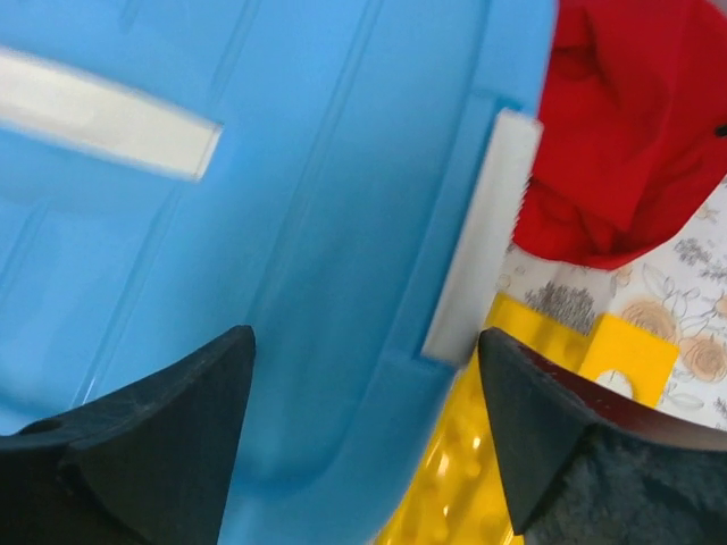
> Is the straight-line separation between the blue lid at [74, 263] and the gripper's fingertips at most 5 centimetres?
No
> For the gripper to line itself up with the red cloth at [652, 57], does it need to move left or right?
Right
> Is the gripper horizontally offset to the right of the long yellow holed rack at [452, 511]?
No
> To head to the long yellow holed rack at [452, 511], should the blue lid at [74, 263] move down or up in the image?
Down
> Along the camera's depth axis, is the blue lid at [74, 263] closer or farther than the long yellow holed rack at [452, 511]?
Closer
